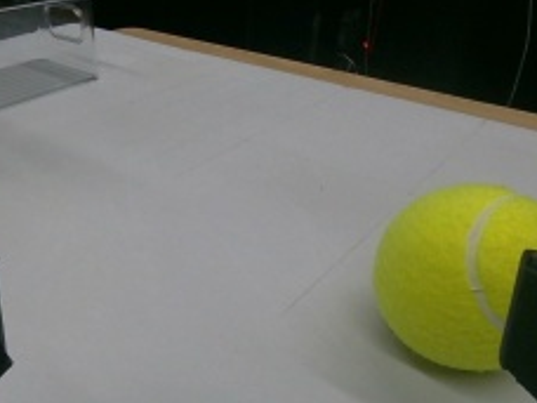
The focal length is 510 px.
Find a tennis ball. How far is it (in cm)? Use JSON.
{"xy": [458, 239], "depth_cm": 15.8}
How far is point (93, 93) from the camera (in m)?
0.439
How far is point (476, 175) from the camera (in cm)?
31.5
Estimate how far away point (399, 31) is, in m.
1.662
